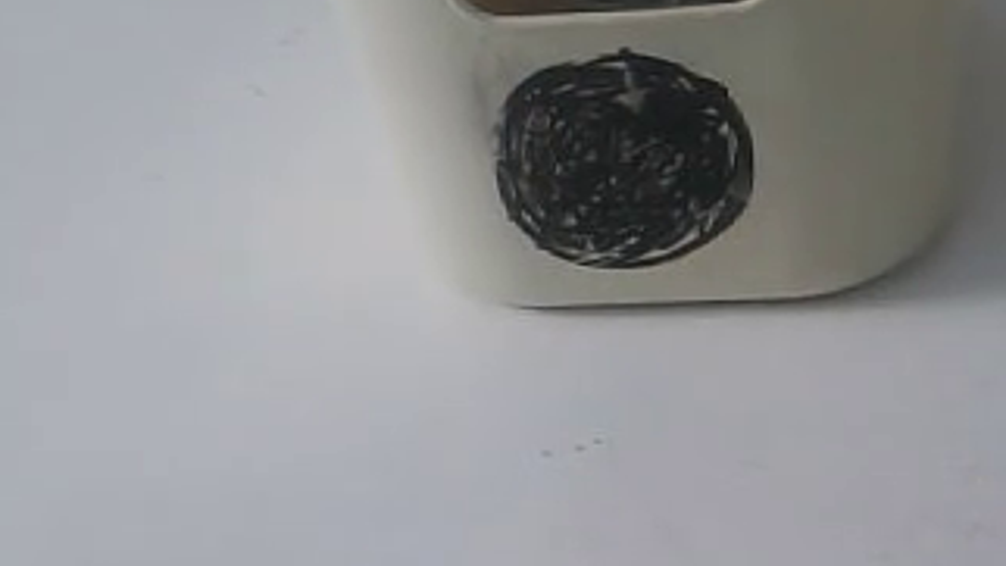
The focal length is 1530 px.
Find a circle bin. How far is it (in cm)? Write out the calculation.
Location: (623, 95)
Edge pixels: (348, 28), (960, 28)
Size in the image = 960 − 348 = 612 px
Actual size ≈ 15.4 cm
Depth = focal length × actual size / size in the image = 1530 × 15.4 / 612 = 38.5 cm
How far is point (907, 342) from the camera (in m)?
0.41
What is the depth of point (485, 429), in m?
0.40
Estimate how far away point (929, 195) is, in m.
0.42
